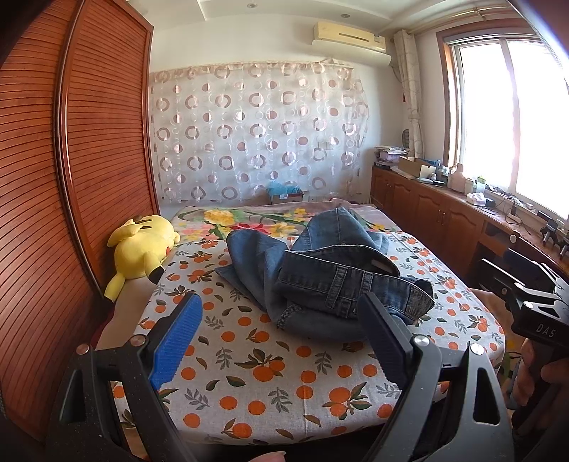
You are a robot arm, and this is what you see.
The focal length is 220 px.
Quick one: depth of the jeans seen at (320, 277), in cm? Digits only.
27.8
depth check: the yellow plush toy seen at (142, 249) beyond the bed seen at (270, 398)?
Yes.
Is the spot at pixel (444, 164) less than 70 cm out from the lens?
No.
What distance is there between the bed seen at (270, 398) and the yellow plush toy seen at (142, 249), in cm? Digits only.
67.2
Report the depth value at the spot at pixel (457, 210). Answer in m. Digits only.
1.124
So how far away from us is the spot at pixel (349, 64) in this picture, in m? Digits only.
1.663
